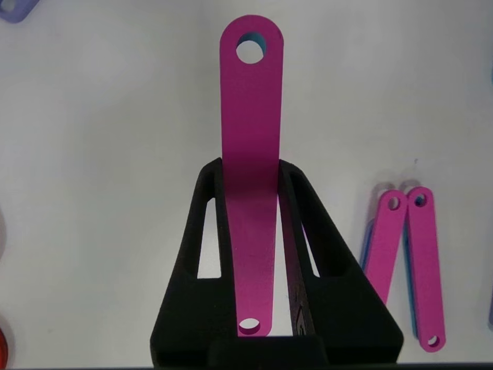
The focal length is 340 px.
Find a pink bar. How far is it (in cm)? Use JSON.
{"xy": [250, 80], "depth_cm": 10.6}
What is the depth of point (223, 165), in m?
0.116
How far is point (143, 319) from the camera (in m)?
0.230
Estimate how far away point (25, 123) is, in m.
0.202
